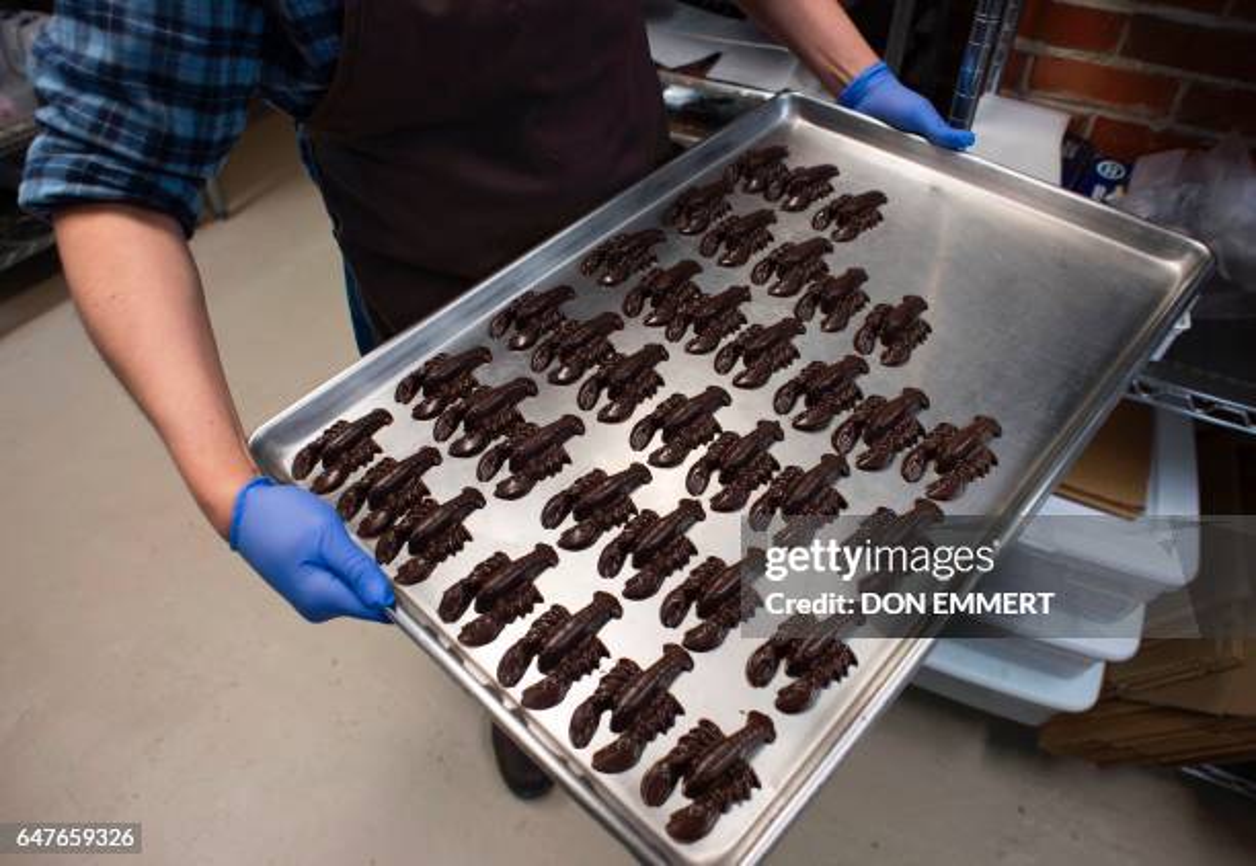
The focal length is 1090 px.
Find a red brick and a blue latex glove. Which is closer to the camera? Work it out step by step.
Red brick: pixel (1103, 85), depth: about 134.7 cm
Blue latex glove: pixel (306, 553), depth: about 82.0 cm
Comparison: 82.0 < 134.7
Answer: blue latex glove
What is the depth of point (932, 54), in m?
1.515
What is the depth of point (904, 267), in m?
1.072
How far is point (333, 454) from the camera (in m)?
0.921
